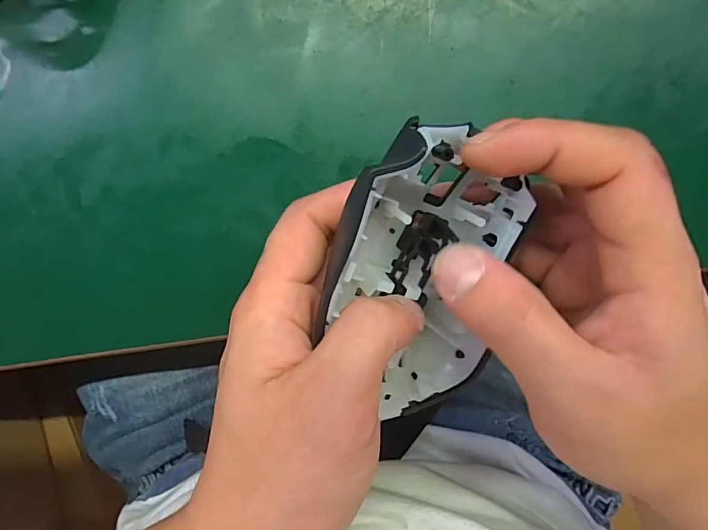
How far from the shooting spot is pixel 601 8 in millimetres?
239

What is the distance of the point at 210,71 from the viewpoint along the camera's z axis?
24.2 centimetres

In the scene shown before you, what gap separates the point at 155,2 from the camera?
9.30 inches

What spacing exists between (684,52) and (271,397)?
26.2cm

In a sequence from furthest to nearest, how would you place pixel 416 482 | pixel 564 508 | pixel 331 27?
pixel 564 508, pixel 416 482, pixel 331 27

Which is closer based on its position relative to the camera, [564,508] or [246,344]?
[246,344]

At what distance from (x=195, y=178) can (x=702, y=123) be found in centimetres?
26.2

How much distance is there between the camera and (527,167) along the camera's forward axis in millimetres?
154

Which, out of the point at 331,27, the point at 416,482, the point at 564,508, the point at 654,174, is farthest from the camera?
the point at 564,508

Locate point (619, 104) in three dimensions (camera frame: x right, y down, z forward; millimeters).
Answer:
(135, -82, 246)

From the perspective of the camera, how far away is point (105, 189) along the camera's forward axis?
0.798 ft

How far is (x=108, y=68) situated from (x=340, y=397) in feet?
0.664

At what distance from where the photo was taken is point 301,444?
14.7 cm

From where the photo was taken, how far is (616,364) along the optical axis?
0.518 ft

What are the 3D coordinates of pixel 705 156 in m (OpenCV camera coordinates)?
(0.184, -0.057, 0.253)

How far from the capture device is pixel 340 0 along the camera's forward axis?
0.769 feet

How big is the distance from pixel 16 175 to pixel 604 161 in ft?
0.859

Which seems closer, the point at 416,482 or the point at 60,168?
the point at 60,168

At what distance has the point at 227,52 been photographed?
0.241 m

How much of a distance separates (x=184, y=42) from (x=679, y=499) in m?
0.290

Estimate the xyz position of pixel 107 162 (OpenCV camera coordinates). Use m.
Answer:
(-0.123, -0.051, 0.241)

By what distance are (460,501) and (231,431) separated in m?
0.164

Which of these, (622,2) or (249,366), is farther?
(622,2)
